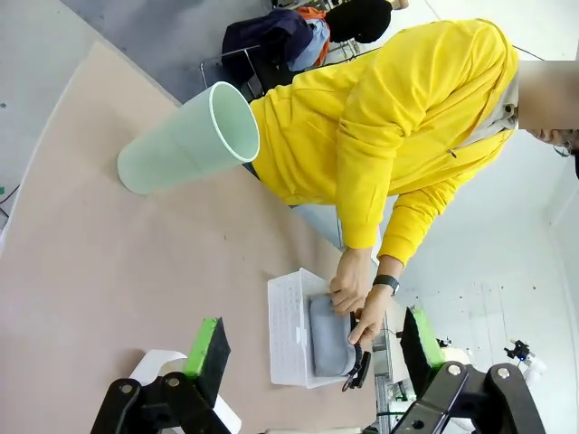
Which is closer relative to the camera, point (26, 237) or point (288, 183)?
point (26, 237)

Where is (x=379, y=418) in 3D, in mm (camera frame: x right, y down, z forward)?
(565, 1242, 1768)

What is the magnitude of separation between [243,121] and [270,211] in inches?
13.70

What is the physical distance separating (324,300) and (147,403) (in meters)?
0.65

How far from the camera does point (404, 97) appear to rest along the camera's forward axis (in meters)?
0.53

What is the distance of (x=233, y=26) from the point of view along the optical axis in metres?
1.87

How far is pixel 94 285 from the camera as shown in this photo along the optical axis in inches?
11.72

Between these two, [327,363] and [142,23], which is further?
[142,23]

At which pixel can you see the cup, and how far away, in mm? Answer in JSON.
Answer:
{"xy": [190, 140], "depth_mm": 299}

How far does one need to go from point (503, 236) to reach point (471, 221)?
1.465ft

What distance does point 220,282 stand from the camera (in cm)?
49.1

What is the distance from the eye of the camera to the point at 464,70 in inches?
20.50

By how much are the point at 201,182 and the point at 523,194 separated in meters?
3.88

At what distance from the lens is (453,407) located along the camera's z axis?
0.257 feet

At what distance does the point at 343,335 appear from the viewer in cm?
68.6

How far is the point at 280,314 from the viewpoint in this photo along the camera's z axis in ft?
1.89

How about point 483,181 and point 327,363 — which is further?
point 483,181

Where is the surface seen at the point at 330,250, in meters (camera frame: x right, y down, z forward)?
(0.122, 0.087, 0.982)
